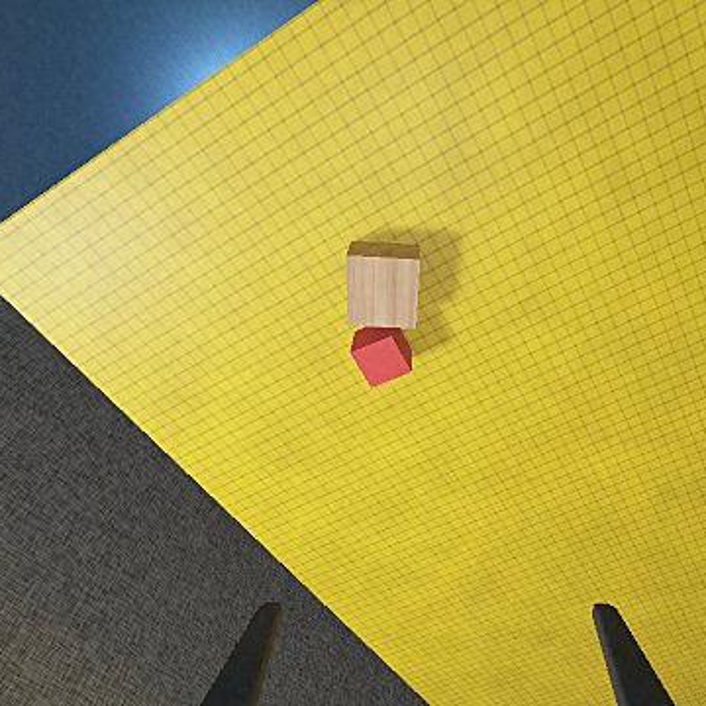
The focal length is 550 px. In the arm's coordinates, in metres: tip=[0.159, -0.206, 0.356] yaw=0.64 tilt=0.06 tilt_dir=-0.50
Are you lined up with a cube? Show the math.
Cube: at (381, 353)
Going straight down, the gripper lands at: (424, 196)
Offset right in the picture: about -0.035 m
Offset up in the picture: about -0.111 m
Picture right, in the arm's axes = (cos(yaw), sin(yaw)) = (cos(0.64), sin(0.64)) = (0.802, 0.597)
Picture up, in the arm's axes = (-sin(yaw), cos(yaw)) = (-0.597, 0.802)
Move = offset right * picture right + offset up * picture up = -0.035 * (0.802, 0.597) + (-0.111) * (-0.597, 0.802) = (0.038, -0.110) m
Target = tip + move = (0.159, -0.206) + (0.038, -0.110) = (0.197, -0.316) m
Distance to move = sqrt(0.038^2 + (-0.110)^2) = 0.116 m
Lined up (within 0.02 m)? 0.116 >= 0.02, so no
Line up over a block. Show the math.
Block: at (383, 285)
Going straight down, the gripper lands at: (424, 196)
Offset right in the picture: about -0.031 m
Offset up in the picture: about -0.055 m
Picture right, in the arm's axes = (cos(yaw), sin(yaw)) = (cos(0.64), sin(0.64)) = (0.802, 0.597)
Picture up, in the arm's axes = (-sin(yaw), cos(yaw)) = (-0.597, 0.802)
Move = offset right * picture right + offset up * picture up = -0.031 * (0.802, 0.597) + (-0.055) * (-0.597, 0.802) = (0.008, -0.063) m
Target = tip + move = (0.159, -0.206) + (0.008, -0.063) = (0.167, -0.269) m
Distance to move = sqrt(0.008^2 + (-0.063)^2) = 0.064 m
Already lined up (within 0.02 m)? 0.064 >= 0.02, so no
